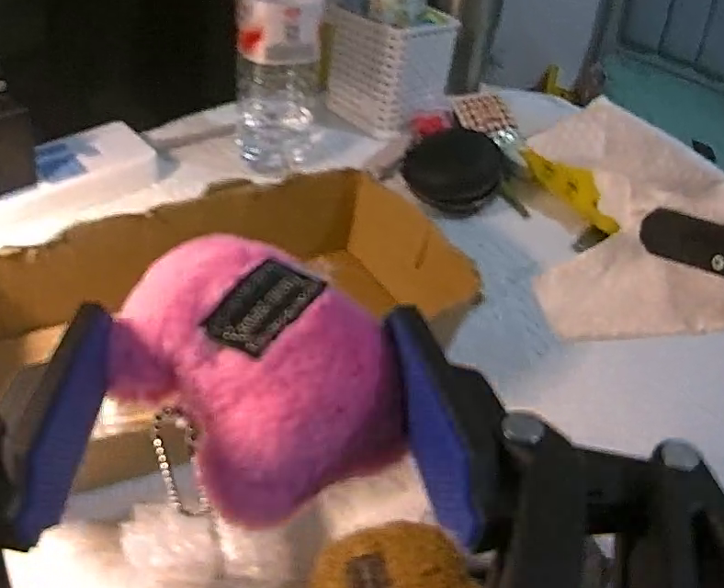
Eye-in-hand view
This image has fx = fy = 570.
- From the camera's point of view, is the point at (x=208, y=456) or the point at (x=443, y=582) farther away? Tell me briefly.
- I think the point at (x=443, y=582).
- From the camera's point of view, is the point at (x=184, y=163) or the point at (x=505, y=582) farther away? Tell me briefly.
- I think the point at (x=184, y=163).
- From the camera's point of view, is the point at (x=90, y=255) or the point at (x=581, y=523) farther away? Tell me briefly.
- I think the point at (x=90, y=255).
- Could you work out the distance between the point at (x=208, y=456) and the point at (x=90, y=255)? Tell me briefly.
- Approximately 0.221 meters.
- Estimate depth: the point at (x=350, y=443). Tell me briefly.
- Maybe 0.108 meters.
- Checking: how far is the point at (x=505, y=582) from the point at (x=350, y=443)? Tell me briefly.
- Around 0.054 meters.
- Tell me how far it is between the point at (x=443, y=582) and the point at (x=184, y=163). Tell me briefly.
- Around 0.392 meters.
